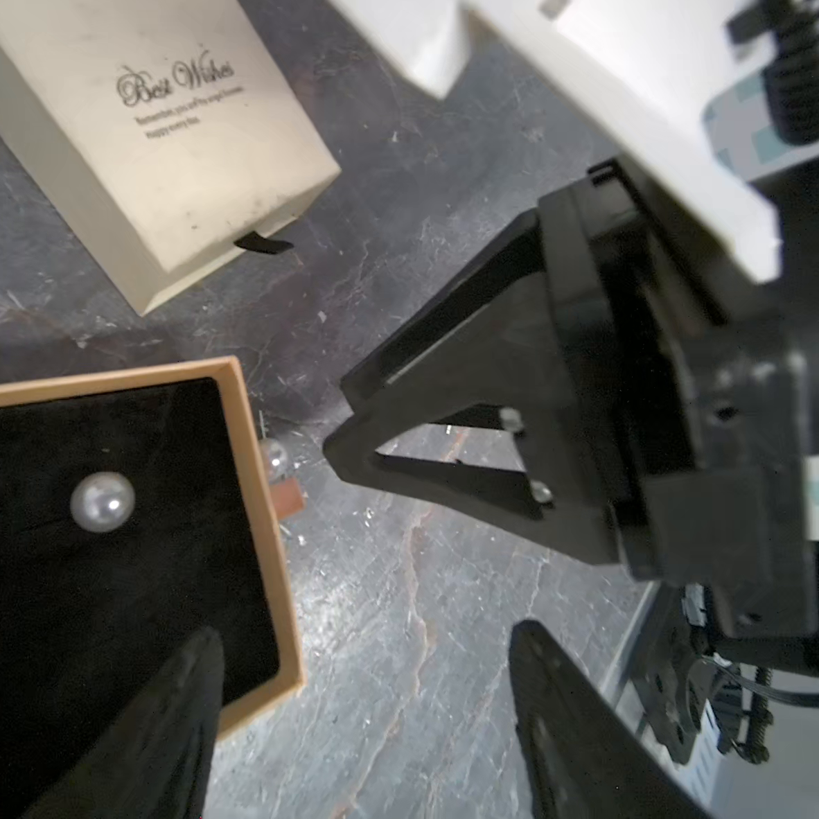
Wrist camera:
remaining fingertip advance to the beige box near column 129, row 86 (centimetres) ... 8.6
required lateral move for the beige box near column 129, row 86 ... left
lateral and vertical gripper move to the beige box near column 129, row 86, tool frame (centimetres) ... left: 6.4, then up: 10.0
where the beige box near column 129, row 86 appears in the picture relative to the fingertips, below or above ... above
